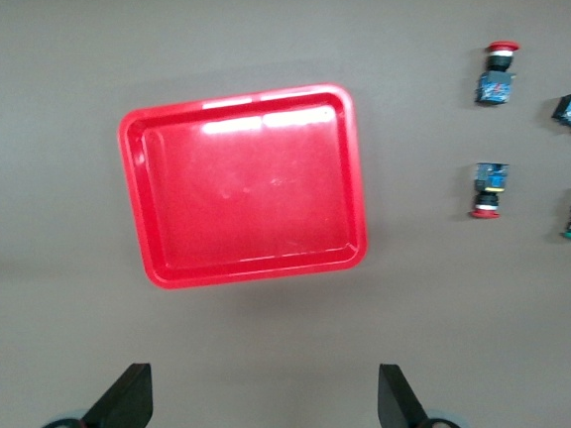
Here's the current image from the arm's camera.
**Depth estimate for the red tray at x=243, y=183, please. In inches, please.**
About 22.4 in

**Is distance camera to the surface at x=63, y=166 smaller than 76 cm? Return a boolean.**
True

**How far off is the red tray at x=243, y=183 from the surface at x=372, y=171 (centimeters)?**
About 18.9 cm

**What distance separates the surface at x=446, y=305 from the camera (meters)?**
About 0.588 m

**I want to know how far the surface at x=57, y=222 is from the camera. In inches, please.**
About 23.2 in

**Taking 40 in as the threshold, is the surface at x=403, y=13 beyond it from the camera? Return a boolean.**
False

